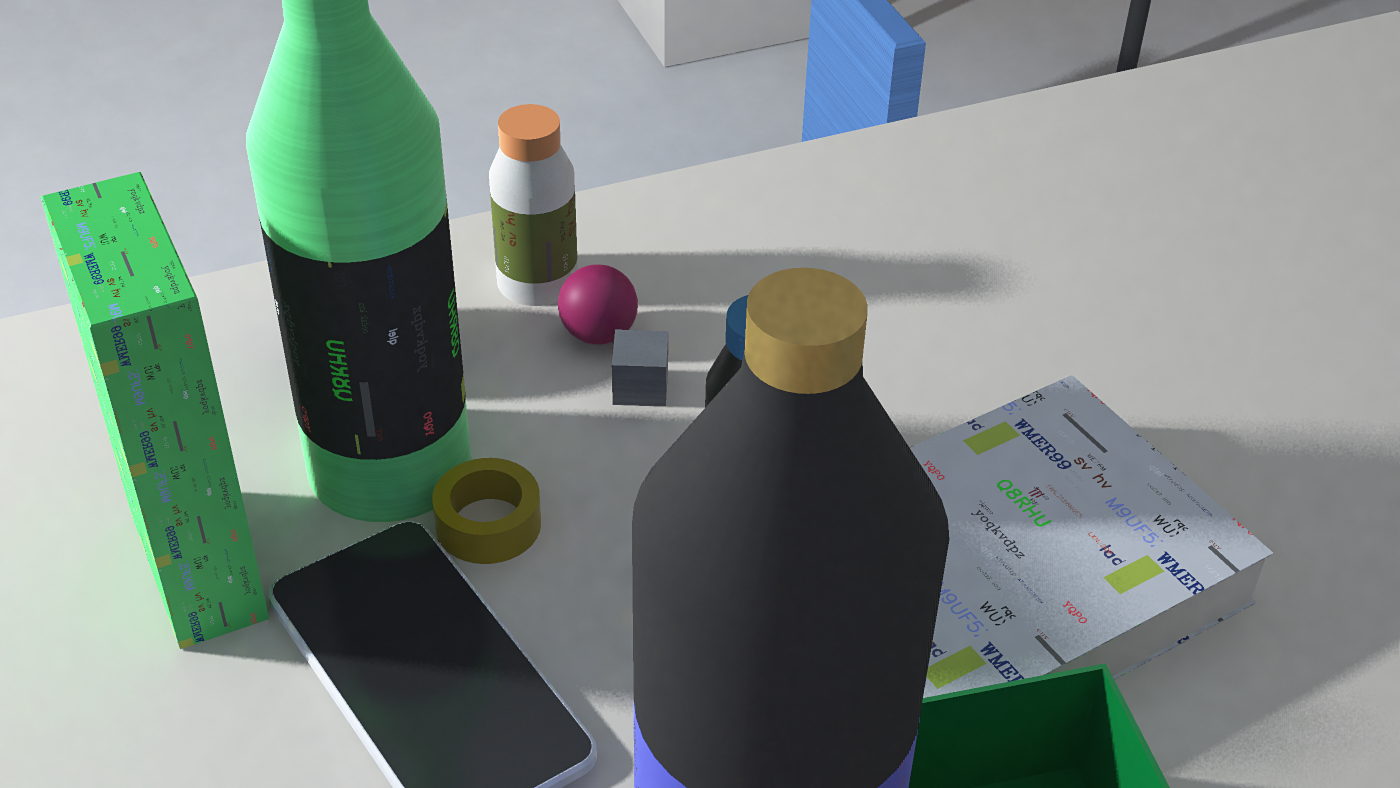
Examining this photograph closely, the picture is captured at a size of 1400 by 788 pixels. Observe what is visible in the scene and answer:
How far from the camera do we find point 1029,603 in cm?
74.1

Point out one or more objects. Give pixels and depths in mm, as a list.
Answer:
- ball (597, 303): 875 mm

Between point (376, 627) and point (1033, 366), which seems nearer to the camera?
point (376, 627)

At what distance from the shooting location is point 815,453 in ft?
1.488

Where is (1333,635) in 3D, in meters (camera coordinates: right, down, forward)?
(0.273, 0.104, 0.774)

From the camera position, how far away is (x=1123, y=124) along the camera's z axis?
41.52 inches

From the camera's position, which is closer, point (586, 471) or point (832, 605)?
point (832, 605)

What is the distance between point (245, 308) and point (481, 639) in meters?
0.262

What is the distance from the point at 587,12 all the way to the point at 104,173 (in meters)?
0.771

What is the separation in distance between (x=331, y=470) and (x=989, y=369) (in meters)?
0.326

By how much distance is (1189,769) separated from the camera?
2.367ft

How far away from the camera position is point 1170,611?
0.747 meters

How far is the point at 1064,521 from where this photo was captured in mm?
775

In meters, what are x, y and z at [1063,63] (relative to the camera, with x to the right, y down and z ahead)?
(0.544, -0.494, 2.690)

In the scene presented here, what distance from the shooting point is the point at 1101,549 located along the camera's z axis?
2.504 feet

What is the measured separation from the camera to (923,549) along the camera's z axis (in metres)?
0.480

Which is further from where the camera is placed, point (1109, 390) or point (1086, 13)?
point (1086, 13)

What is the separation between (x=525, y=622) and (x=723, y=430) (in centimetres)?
32.9
